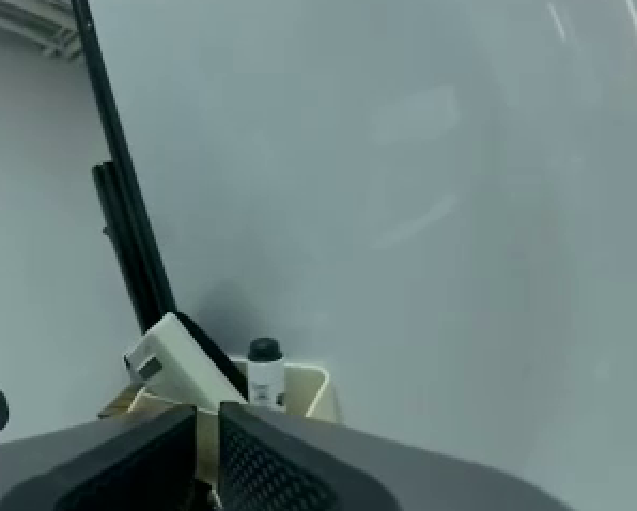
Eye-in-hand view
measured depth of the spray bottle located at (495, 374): not found
eraser (x, y): (182, 353)
black-capped marker in view: 1
whiteboard (x, y): (477, 125)
